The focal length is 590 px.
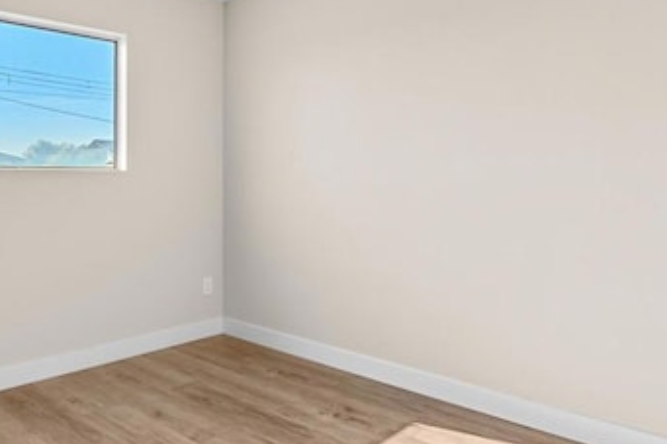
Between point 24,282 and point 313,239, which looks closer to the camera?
point 24,282

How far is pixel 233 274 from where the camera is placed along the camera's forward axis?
4195mm

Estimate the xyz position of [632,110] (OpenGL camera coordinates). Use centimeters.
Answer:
(122, 47, -256)

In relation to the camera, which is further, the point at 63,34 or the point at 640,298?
the point at 63,34

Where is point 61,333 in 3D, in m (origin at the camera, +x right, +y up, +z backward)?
(-1.59, -0.65, -3.30)

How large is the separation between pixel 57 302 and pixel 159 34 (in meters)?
1.82

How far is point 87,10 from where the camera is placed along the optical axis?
10.7ft

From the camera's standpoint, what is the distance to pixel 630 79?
8.38ft

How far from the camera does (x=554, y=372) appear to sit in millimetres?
2854

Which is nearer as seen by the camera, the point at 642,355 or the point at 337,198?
the point at 642,355

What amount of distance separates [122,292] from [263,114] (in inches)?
58.8

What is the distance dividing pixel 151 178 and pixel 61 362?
48.9 inches

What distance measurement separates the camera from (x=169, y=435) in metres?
2.65

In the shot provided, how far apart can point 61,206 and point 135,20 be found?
50.4 inches

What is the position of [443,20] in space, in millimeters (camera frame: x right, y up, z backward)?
(555, 1055, -3062)

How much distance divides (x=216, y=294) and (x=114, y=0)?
2.13 m

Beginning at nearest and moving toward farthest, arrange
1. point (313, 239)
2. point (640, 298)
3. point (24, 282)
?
1. point (640, 298)
2. point (24, 282)
3. point (313, 239)

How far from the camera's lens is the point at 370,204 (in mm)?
3427

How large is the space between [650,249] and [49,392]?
294 cm

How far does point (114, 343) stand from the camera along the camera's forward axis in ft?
11.7

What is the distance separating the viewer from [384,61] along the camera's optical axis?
331cm

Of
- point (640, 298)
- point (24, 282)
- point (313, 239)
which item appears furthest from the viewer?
point (313, 239)

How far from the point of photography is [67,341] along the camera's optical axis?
3334mm
